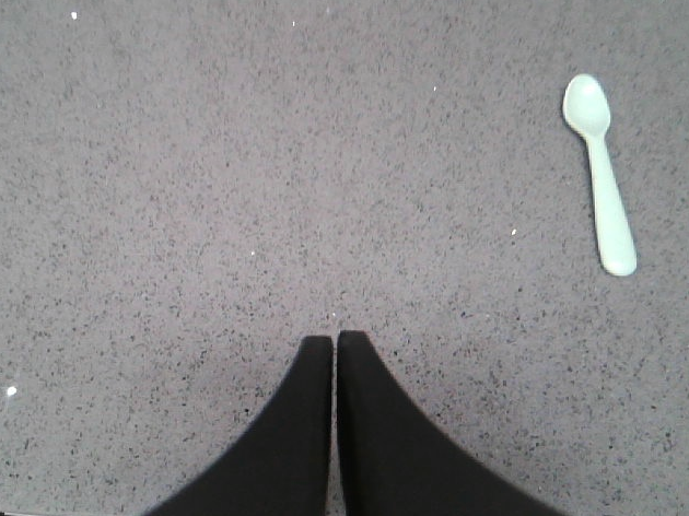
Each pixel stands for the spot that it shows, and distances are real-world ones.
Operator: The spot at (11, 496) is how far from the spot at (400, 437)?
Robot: Just about 0.326 m.
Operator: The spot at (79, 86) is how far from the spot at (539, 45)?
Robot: Just about 0.375 m.
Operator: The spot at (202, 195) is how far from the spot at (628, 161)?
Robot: Just about 0.307 m.
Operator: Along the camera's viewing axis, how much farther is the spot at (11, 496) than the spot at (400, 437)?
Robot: The gap is 0.234 m.
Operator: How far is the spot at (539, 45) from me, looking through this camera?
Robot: 0.439 m or so.
